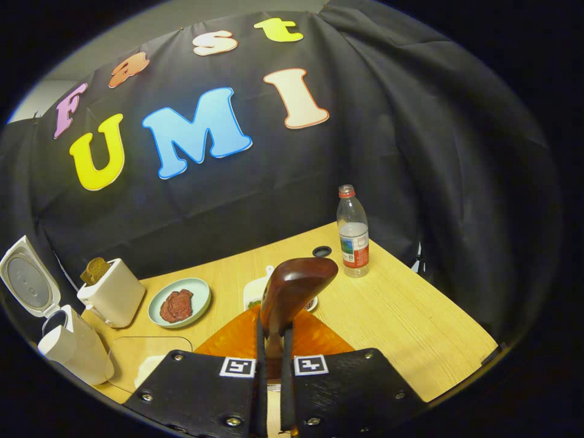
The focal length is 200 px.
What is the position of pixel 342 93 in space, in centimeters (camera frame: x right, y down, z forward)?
(20.4, -52.8, 57.0)

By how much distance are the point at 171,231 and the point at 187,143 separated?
368mm

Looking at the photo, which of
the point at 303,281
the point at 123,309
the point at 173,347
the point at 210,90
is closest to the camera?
the point at 303,281

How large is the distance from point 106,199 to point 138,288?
0.426 m

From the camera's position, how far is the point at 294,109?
0.581 m

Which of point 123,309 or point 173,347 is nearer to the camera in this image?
point 173,347

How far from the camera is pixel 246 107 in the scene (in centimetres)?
54.9

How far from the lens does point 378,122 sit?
0.574m

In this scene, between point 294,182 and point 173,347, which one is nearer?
point 173,347

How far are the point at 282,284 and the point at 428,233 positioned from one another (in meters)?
0.733

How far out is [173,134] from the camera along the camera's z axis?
520 mm

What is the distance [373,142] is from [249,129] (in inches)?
17.01

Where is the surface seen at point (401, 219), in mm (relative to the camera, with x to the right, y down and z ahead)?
(420, 0, 658)

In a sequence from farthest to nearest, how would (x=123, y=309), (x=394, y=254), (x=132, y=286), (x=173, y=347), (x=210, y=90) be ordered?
1. (x=394, y=254)
2. (x=210, y=90)
3. (x=132, y=286)
4. (x=123, y=309)
5. (x=173, y=347)

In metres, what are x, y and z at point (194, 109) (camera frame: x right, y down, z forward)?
(-0.324, -0.435, 0.510)

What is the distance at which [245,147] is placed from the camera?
1.945 feet

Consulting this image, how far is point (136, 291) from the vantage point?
438mm

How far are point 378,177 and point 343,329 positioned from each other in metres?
0.571

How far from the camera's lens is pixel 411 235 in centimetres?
65.9

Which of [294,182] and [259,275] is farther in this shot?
[294,182]

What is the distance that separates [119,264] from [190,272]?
0.844ft

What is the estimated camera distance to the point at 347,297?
1.163 feet

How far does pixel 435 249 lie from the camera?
0.575 m
